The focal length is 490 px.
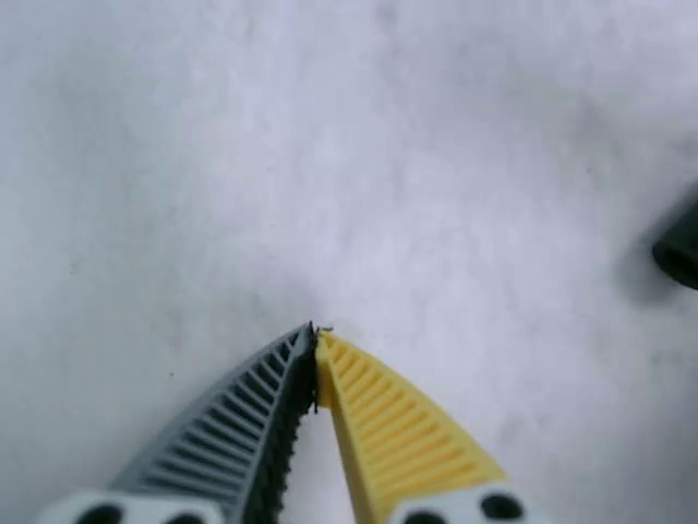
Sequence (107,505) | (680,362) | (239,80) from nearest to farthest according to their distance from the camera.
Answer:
(107,505) < (680,362) < (239,80)

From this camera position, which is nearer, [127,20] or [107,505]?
[107,505]

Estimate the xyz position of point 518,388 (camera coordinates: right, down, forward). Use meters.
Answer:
(0.045, 0.034, 0.133)

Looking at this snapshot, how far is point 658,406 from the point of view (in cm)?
12.9

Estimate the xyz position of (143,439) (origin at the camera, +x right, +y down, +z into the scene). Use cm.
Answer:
(-5.9, 5.0, 14.0)

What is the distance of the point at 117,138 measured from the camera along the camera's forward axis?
5.98 inches

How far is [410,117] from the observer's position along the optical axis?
0.145 meters

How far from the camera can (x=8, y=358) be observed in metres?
0.145

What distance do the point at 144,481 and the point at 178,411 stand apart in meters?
0.065

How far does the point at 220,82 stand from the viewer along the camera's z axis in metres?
0.151

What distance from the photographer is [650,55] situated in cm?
14.1

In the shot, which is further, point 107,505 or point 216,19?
point 216,19

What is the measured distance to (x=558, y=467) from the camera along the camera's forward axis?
12.9cm

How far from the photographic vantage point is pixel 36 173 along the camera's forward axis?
152 millimetres

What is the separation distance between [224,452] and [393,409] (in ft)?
0.103

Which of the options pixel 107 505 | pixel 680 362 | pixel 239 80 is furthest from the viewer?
pixel 239 80

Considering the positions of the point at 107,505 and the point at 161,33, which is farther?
the point at 161,33

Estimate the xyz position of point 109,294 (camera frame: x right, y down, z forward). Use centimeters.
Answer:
(-7.1, 0.9, 14.6)

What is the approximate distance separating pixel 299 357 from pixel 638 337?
0.297 feet

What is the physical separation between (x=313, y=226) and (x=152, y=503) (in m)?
0.089

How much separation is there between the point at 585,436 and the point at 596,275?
0.043m

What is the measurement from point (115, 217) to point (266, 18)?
7.7 cm

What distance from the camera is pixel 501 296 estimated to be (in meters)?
0.136
